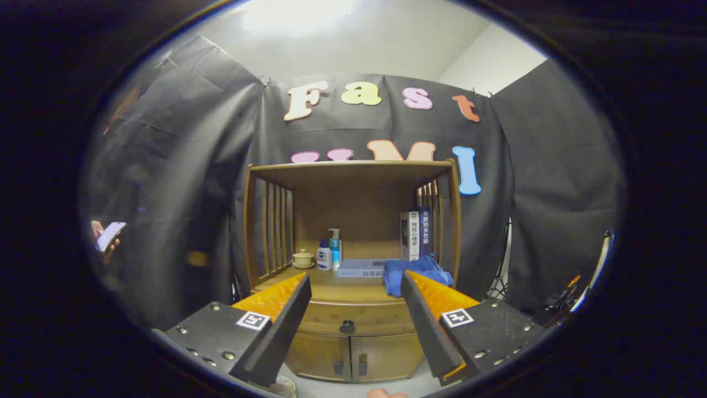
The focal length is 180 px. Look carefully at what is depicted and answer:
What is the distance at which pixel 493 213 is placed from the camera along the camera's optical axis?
0.82m

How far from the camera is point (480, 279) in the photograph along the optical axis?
0.84 m

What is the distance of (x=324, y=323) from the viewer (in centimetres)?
36.6

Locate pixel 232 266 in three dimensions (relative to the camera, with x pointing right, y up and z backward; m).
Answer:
(-0.626, -0.347, -0.695)

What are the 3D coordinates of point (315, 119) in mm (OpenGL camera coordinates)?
(-257, 597, -944)

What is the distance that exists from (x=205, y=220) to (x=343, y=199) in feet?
2.12

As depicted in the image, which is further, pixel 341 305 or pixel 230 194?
pixel 230 194

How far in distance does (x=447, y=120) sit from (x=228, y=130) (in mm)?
1289

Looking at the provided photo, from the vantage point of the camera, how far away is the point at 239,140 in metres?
0.79

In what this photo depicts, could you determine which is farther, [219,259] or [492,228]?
[492,228]

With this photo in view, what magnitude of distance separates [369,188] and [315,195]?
0.24 metres

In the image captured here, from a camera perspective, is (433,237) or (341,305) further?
(433,237)

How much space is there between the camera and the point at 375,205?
0.77 metres

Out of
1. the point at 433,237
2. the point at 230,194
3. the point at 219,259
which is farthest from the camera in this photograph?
the point at 230,194

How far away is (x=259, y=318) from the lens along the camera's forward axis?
0.06 meters

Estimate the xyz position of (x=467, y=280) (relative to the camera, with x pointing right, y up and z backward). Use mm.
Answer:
(633, -496, -827)

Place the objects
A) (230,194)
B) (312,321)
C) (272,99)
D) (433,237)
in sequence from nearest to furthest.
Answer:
(312,321) → (433,237) → (230,194) → (272,99)

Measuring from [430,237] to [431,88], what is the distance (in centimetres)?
123.0

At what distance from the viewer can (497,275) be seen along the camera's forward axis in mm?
856

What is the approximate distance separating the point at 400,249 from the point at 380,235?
111 mm

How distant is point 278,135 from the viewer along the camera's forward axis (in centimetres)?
92.9

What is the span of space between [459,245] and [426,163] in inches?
9.91

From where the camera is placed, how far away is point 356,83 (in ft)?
3.26
